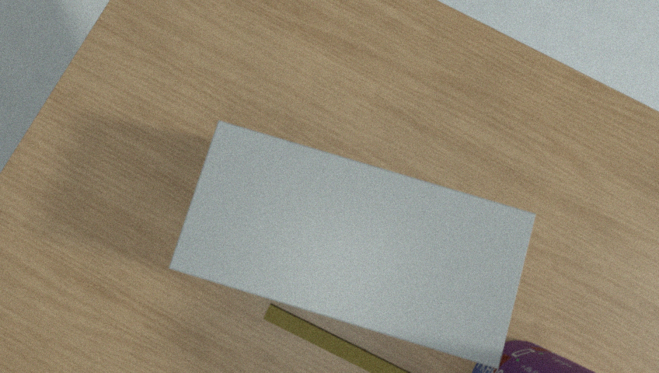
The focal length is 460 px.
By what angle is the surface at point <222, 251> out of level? about 0°
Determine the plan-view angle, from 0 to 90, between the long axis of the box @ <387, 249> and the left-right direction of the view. about 17°
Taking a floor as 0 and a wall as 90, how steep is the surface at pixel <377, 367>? about 0°
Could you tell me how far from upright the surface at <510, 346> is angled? about 0°
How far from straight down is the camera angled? about 7°
